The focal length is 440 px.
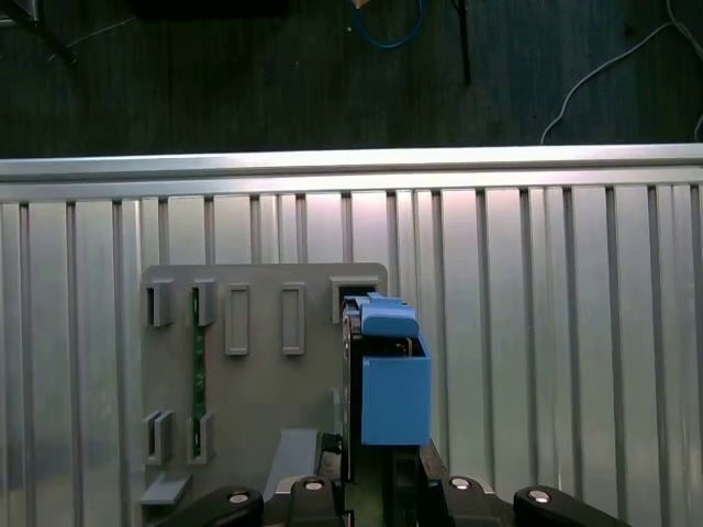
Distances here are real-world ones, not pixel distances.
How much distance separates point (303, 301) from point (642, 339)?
30.5 cm

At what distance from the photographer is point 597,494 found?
1.254 feet

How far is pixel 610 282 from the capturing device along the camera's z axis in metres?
0.388

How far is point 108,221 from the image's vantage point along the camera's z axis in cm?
37.0

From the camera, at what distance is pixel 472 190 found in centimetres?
38.4

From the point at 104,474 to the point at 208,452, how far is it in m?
0.100

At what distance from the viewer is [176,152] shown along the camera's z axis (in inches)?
46.84

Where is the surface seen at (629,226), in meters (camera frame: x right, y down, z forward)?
(0.251, -0.038, 0.389)

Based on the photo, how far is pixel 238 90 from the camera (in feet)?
3.935

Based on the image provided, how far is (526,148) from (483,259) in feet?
0.347

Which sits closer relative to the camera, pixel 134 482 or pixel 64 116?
pixel 134 482

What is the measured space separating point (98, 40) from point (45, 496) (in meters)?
1.249

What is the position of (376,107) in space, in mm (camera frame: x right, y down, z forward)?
(68, -451, 1210)

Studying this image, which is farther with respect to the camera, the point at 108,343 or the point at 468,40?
the point at 468,40

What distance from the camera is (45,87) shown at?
1.181 meters

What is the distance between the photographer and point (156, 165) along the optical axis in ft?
1.219
